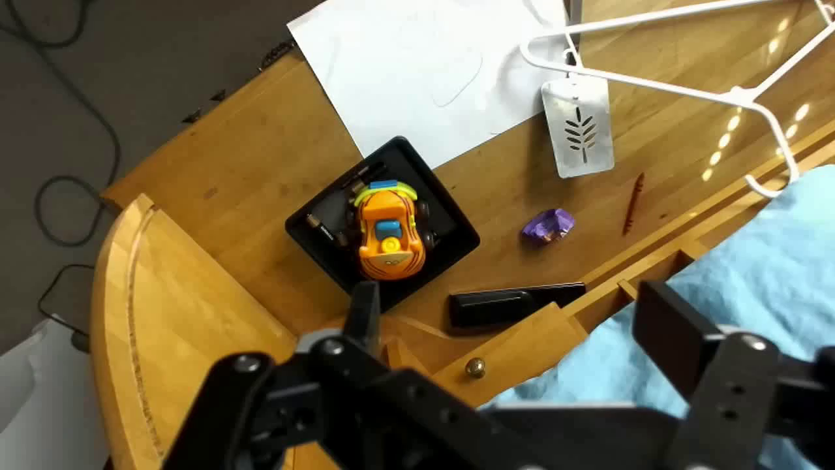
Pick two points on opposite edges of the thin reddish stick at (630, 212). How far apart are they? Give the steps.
True size ~ 9.0 cm
Edges: (625, 234), (642, 172)
Size in the image = sqrt((642 - 625)**2 + (234 - 172)**2) = 64 px
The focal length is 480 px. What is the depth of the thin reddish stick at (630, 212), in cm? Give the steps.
Depth = focal length * true size / size in the image = 480 * 9.0 / 64 = 67.5 cm
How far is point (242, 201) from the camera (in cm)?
57.1
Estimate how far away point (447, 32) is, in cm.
52.5
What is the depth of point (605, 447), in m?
0.086
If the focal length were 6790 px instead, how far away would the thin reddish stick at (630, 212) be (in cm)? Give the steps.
Depth = focal length * true size / size in the image = 6790 * 9.0 / 64 = 954.8 cm
